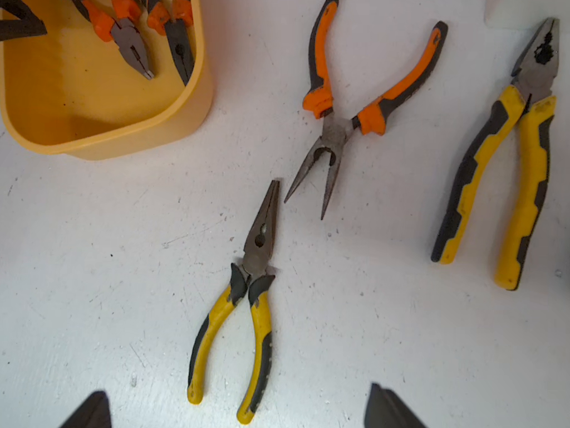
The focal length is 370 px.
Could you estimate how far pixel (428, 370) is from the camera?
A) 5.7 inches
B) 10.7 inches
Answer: B
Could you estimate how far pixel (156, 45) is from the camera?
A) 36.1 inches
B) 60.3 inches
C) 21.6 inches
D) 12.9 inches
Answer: D
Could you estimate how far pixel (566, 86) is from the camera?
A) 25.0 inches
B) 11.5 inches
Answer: B
